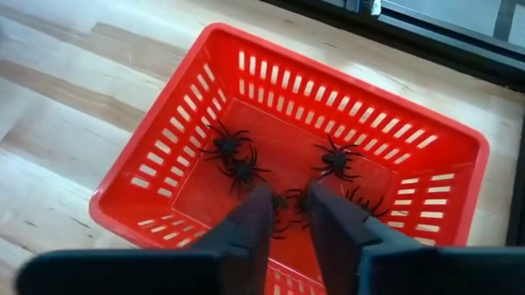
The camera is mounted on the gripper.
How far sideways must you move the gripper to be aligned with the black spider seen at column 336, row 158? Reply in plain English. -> Centering the tool tip on the black spider seen at column 336, row 158 calls for a sideways translation of 35 millimeters to the right.
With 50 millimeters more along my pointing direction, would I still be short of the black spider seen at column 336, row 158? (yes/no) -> yes
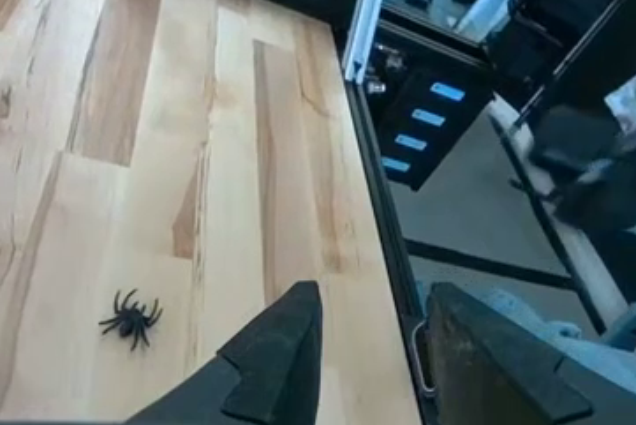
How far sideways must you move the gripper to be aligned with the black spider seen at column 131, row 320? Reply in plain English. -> Centering the tool tip on the black spider seen at column 131, row 320 calls for a sideways translation of 112 millimeters to the left.
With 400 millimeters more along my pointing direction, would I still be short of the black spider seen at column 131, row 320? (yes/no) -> no
